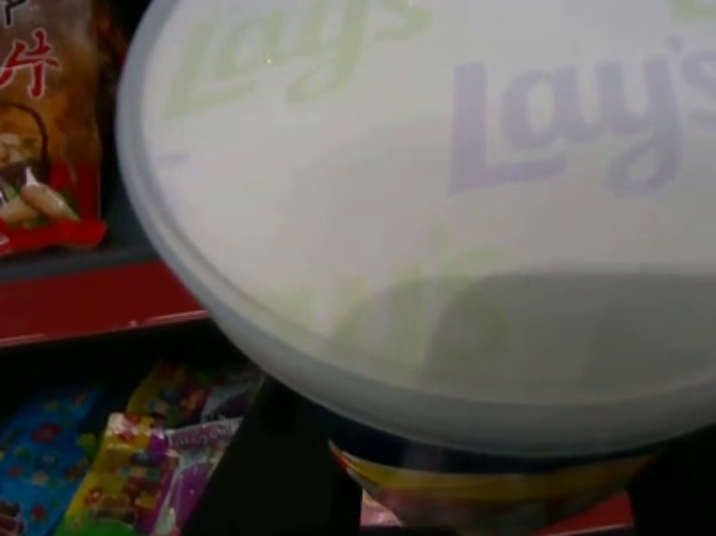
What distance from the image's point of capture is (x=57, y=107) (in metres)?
0.418

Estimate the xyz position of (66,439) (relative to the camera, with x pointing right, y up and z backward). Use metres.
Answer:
(-0.370, -0.223, -0.804)

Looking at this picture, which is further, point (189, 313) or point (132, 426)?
point (132, 426)

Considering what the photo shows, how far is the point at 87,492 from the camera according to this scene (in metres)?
0.735

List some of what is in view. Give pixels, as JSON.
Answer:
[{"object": "white-lidded can", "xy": [530, 181]}]

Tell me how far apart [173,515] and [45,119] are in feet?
1.506

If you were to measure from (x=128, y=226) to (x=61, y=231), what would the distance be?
0.038m

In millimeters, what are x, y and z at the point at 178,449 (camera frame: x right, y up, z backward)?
(-209, -218, -723)

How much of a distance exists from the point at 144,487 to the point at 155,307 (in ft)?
1.438

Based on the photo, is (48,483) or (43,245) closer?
(43,245)

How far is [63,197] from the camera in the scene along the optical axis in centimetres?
39.4

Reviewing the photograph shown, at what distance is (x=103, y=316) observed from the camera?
378 mm

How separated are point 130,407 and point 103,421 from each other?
42mm

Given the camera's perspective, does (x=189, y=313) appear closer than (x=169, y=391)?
Yes

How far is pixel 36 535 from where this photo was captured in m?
0.738

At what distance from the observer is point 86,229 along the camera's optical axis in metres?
0.390

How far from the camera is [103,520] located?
70.2cm

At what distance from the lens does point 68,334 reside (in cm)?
38.5
